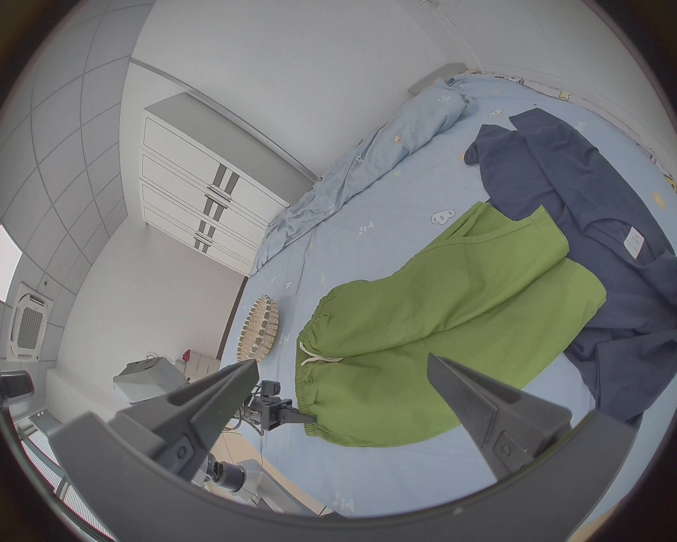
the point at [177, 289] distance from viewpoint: 7 ft.
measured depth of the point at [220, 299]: 9 ft.
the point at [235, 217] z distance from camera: 5 ft.
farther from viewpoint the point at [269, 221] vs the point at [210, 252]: The point at [210, 252].
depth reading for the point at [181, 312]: 8 ft.
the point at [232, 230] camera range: 6 ft.
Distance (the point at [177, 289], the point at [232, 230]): 6 ft.
